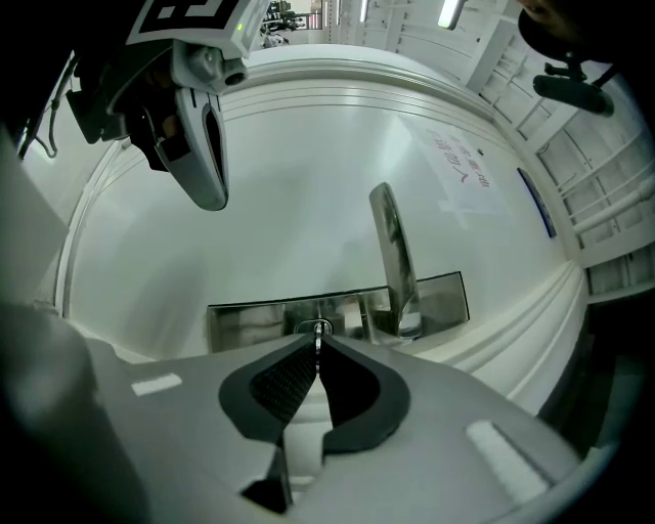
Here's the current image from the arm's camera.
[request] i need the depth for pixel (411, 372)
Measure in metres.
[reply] Close to 0.050 m.
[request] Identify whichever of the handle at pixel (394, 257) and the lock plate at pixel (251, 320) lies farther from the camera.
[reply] The lock plate lies farther out.
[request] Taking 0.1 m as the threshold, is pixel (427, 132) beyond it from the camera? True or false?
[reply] true
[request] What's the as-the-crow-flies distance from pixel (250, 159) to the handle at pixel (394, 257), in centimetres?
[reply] Looks like 27.8 cm.
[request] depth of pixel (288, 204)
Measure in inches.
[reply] Roughly 7.9 in.
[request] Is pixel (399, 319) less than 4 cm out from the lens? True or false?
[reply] false
